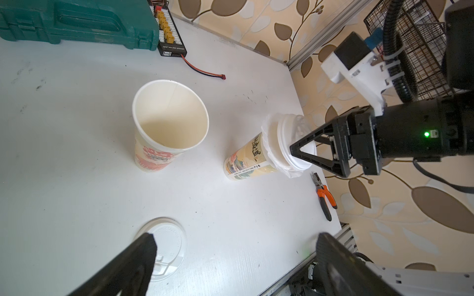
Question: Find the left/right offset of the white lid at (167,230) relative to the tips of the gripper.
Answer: Left 12.0 centimeters

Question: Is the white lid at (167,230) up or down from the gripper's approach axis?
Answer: Down

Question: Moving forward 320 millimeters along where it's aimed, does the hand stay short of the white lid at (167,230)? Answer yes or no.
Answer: No

